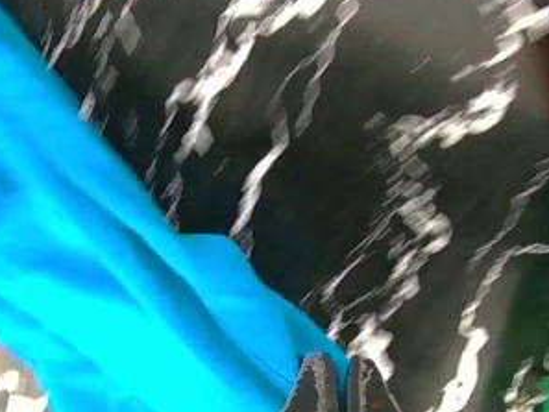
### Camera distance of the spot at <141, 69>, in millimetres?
383mm

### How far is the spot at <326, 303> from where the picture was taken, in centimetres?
38.5cm

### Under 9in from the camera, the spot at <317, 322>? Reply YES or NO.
NO

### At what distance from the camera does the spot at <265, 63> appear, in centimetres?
38.2cm

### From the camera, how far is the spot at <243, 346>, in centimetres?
33.8cm

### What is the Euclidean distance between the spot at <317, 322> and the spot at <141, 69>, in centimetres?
15.8cm

